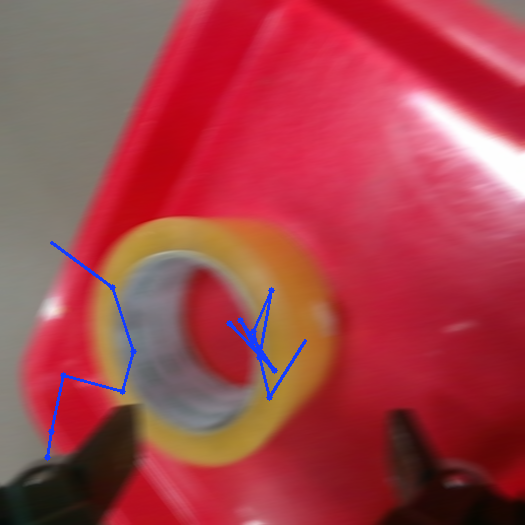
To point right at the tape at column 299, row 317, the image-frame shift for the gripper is up.
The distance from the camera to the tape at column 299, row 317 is 17 centimetres.
